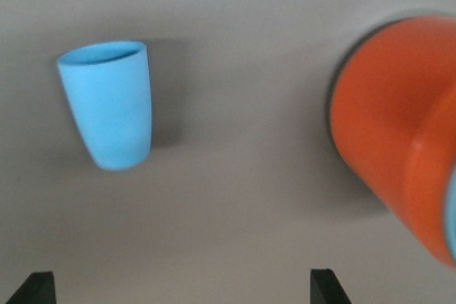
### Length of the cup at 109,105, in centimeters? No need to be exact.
Around 12 cm, longest side.

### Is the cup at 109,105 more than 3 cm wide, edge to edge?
yes

